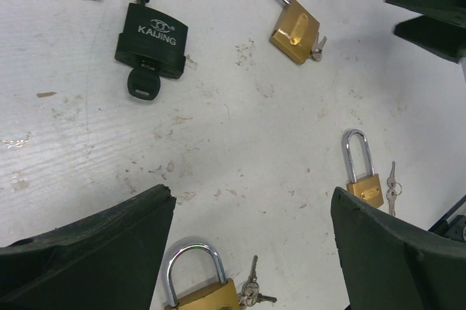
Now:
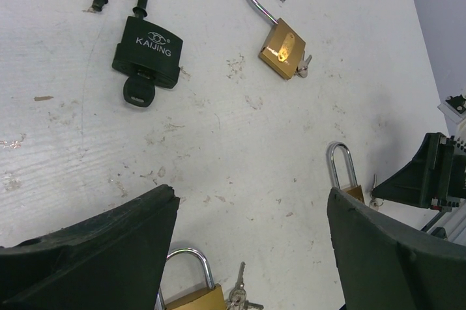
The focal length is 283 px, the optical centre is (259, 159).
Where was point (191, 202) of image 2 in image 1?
[201, 196]
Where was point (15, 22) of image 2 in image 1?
[13, 14]
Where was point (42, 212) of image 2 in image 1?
[51, 211]
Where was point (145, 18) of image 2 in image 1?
[147, 4]
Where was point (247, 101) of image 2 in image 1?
[258, 89]
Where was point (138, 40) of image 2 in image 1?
[140, 28]
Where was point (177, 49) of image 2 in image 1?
[182, 36]
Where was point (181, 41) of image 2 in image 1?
[186, 27]
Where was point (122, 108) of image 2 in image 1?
[128, 101]
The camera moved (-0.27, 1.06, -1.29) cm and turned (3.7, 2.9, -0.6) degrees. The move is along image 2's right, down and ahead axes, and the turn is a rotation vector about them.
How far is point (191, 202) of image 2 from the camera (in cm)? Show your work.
Same point in image 1: (201, 196)
Lens distortion: small
With the camera's turn undone = (201, 196) rotated by (-3.7, -2.9, 0.6) degrees = (185, 215)
Parallax in y = 215 - 202 = 13 px
Pixels from centre = 215 - 159 = 56 px
Depth = (focal length * move down - pixels from centre * move ahead) / parallax = (283 * 1.06 - 56 * (-1.29)) / 13 = (299.98 - (-72.24)) / 13 = 372.22 / 13 = 28.6 cm
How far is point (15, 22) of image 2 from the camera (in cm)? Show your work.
Same point in image 1: (13, 14)
Lens distortion: small
With the camera's turn undone = (13, 14) rotated by (-3.7, -2.9, 0.6) degrees = (-3, 28)
Parallax in x = -3 - 15 = -18 px
Pixels from centre = -3 - 259 = -262 px
Depth = (focal length * move right - pixels from centre * move ahead) / parallax = (283 * (-0.27) - (-262) * (-1.29)) / (-18) = (-76.41 - 337.98) / (-18) = -414.39 / (-18) = 23.0 cm
